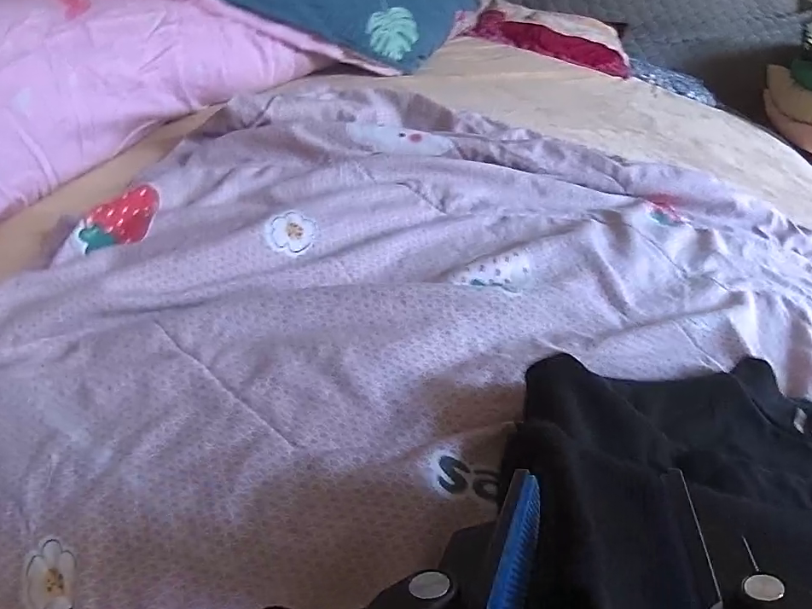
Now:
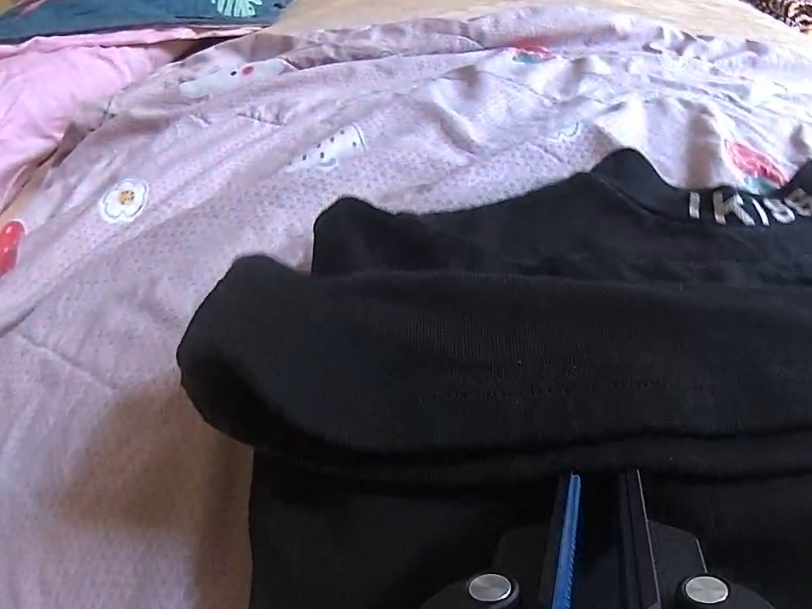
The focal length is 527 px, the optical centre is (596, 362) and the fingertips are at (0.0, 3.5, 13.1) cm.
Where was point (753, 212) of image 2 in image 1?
out of view
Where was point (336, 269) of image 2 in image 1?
[554, 422]
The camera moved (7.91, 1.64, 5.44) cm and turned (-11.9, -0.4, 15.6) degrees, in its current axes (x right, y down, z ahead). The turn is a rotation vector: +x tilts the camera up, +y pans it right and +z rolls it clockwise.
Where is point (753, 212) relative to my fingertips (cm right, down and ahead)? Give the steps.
Same point in image 1: out of view, so can't triangulate
Depth: about 26.6 cm
Right of the camera: about 8.5 cm
Down from the camera: about -8.0 cm
Offset = (right, down, depth) - fingertips = (8.5, -8.0, 26.6) - (0.0, 3.5, 13.1) = (8.5, -11.5, 13.5) cm
Would the fingertips close on that exact spot? no
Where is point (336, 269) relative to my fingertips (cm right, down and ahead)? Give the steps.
Same point in image 1: (554, 422)
Lens distortion: too large to triangulate
Depth: about 17.3 cm
Right of the camera: about -9.4 cm
Down from the camera: about -3.4 cm
Offset = (right, down, depth) - fingertips = (-9.4, -3.4, 17.3) - (0.0, 3.5, 13.1) = (-9.4, -6.9, 4.2) cm
Would the fingertips close on that exact spot? no
